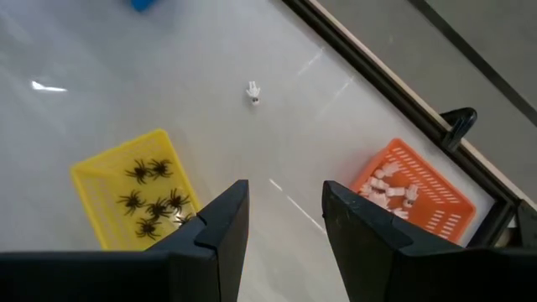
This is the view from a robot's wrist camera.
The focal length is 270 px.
which way from the black plastic spider at (135, 204) are the jaws in the image, right or left? right
Quick check: is the end effector to the right of the yellow basket at (103, 181)? Yes
For horizontal alignment with the stationary gripper, must the orange basket at (442, 210) be moved to the left? Yes
In which vertical direction within the image would the gripper move toward the orange basket at (442, 210)? down
